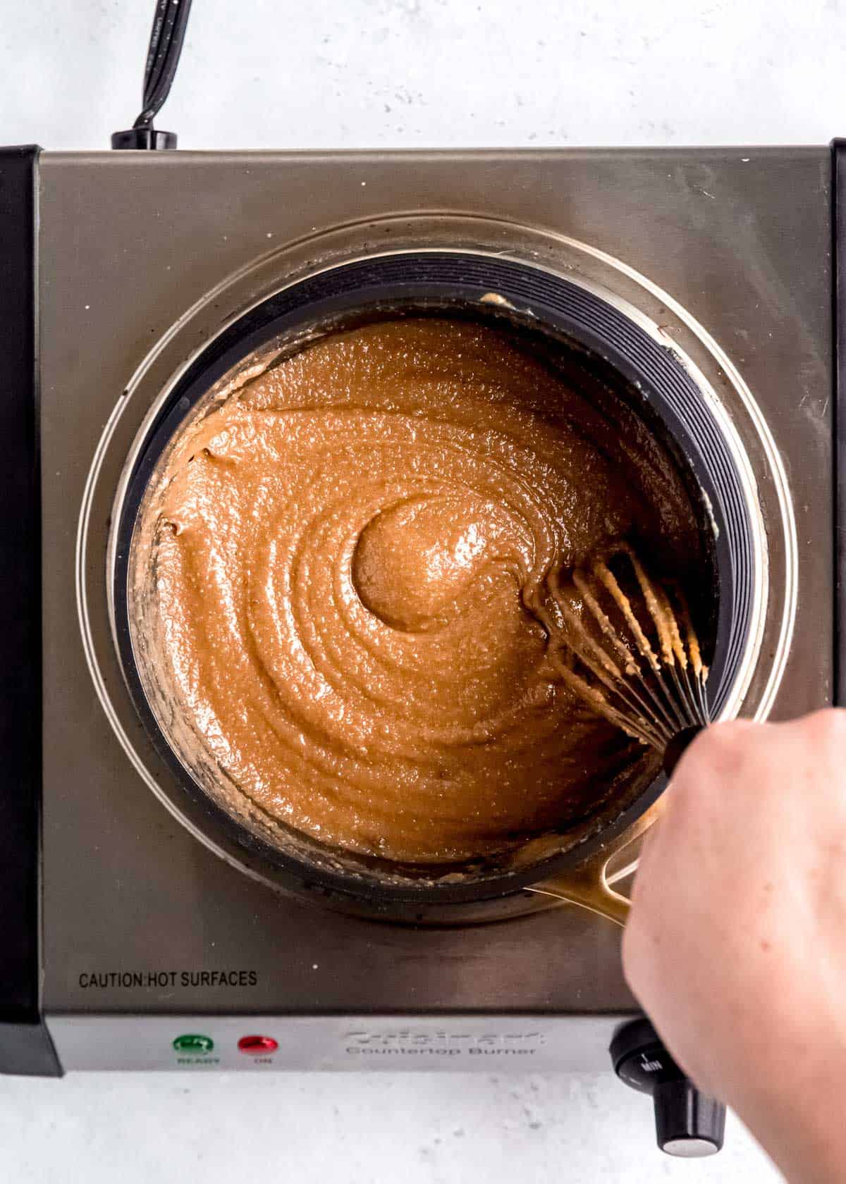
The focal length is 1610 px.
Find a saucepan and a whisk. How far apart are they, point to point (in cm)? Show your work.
Saucepan: at (612, 375), depth ≈ 49.0 cm
Whisk: at (629, 651), depth ≈ 51.3 cm
Offset in the image plane ≈ 8.5 cm
Depth offset = 51.3 − 49.0 = 2.3 cm
Straight-line distance = √(offset in the image plane² + depth offset²) = √(8.5² + 2.3²) = 8.8 cm
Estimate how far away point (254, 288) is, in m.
0.511
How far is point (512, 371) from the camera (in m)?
0.515
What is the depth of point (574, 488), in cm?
52.0
